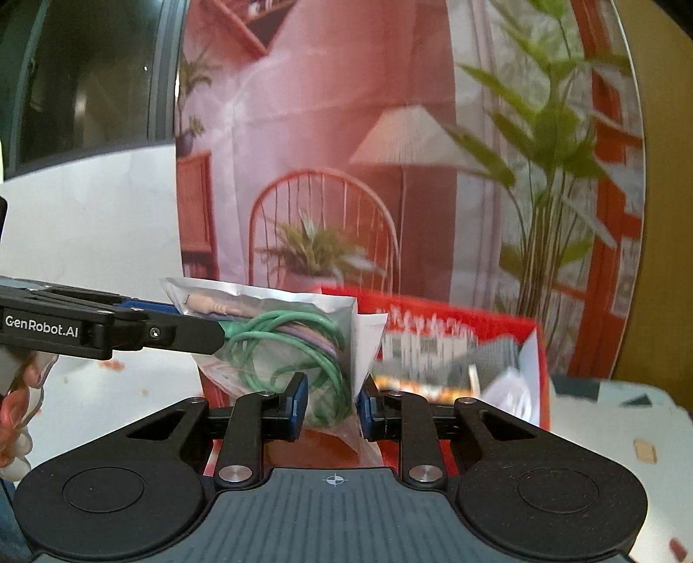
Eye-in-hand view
Point x=480, y=235 lies at roughly 22.2 inches from the camera.
In the depth comparison of point x=486, y=95 and point x=171, y=130, the closer one is point x=486, y=95.
The depth of point x=111, y=222 is 39.5 inches.
The distance from the camera to point x=497, y=301 comes out to 22.9 inches.
